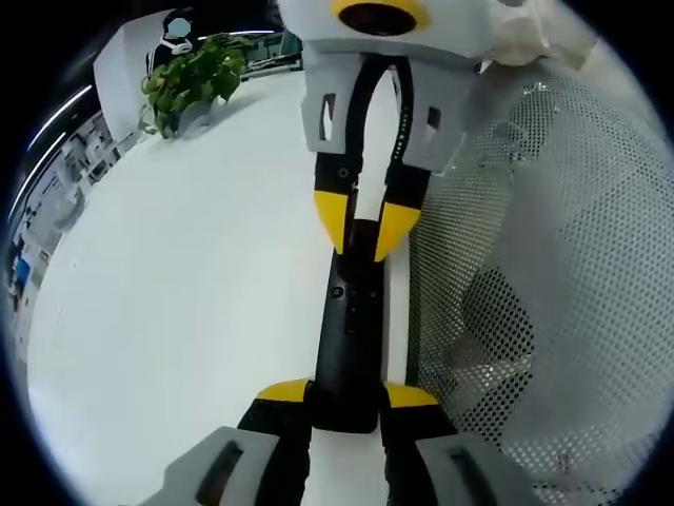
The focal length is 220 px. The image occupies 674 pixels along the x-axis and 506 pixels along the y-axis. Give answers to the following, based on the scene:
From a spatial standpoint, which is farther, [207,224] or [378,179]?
[378,179]

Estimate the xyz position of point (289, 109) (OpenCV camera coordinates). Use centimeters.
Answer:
(-13.8, -37.8, 40.1)

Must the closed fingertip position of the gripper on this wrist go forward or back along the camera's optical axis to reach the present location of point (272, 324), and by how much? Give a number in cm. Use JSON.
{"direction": "forward", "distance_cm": 2.3}

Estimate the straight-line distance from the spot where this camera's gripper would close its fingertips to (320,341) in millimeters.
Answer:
19

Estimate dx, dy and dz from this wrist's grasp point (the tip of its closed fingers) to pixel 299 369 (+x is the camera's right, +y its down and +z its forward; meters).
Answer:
(-0.029, 0.012, 0.007)

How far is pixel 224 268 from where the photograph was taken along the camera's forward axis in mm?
171

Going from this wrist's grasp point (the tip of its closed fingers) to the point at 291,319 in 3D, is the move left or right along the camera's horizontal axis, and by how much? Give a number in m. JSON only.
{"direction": "left", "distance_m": 0.037}

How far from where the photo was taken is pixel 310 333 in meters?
0.144

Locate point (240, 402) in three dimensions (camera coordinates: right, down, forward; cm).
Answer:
(-7.2, 8.6, 11.7)

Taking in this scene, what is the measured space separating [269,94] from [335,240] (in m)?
0.752

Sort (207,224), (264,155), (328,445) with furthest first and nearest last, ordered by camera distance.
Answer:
(264,155)
(207,224)
(328,445)

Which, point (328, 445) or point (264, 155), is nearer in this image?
point (328, 445)

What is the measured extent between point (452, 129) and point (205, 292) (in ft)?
0.672

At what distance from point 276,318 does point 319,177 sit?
99 millimetres

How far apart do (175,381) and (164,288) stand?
0.091 metres

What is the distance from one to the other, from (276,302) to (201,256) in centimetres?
9.7

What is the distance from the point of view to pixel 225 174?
251 millimetres

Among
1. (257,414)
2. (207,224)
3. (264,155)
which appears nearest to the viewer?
(257,414)

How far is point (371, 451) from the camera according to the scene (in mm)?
102

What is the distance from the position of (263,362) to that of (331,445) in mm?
70

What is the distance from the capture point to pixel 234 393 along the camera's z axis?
0.392 ft

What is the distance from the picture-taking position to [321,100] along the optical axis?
8.7 centimetres

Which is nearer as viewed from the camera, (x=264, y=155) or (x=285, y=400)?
(x=285, y=400)

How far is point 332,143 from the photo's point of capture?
102 mm

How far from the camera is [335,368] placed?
0.121 metres

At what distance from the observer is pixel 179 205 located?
0.733ft

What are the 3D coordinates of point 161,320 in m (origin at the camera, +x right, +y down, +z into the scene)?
(-0.166, 0.043, 0.142)
